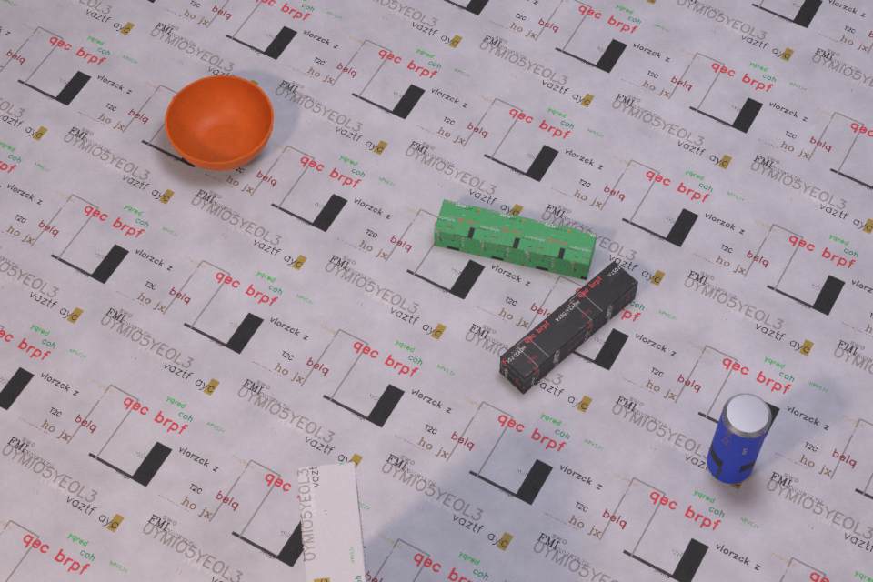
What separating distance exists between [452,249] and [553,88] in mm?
280

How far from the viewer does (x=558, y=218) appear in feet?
6.88

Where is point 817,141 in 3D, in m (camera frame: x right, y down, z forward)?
(0.489, -0.192, 2.155)

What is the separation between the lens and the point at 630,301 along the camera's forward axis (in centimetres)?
203.4

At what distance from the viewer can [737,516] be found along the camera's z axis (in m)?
1.90

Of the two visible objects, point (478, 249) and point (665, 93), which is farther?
point (665, 93)

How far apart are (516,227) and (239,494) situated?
465 mm

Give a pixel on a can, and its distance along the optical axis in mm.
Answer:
(738, 437), 1811 mm

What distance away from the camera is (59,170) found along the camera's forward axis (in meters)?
2.14

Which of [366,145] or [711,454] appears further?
[366,145]

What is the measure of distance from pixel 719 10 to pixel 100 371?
0.95m

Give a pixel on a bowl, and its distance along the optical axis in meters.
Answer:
[219, 122], 2.167 meters

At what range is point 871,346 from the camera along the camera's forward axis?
6.585 ft

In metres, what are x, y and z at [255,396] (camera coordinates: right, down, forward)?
(-0.212, 0.125, 1.976)

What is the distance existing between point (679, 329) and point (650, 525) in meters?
0.26

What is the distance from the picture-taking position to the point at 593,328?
200.0cm

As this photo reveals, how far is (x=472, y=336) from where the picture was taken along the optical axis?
201.5cm

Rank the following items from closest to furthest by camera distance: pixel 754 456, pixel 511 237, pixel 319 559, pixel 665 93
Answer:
pixel 319 559
pixel 754 456
pixel 511 237
pixel 665 93

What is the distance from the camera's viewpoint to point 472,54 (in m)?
2.23
